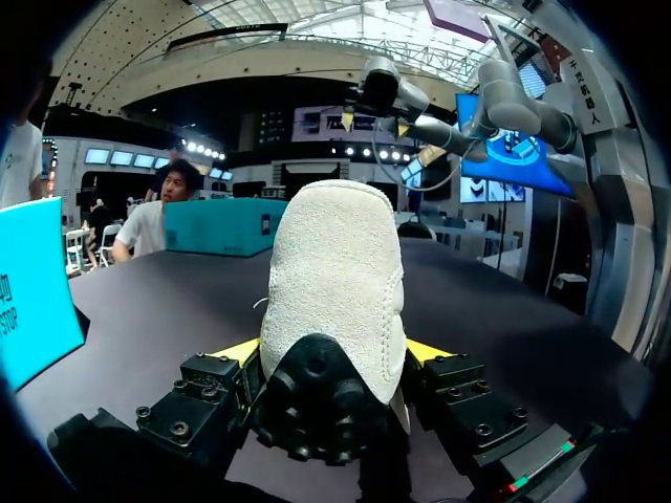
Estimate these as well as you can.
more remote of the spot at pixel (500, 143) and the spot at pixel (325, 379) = spot at pixel (500, 143)
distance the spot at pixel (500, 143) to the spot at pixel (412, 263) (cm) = 134.3
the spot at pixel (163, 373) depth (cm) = 11.2
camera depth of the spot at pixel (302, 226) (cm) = 9.0
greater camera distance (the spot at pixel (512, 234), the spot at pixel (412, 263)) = spot at pixel (512, 234)
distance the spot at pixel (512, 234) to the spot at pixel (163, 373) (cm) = 366.3
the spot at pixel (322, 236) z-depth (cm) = 8.9
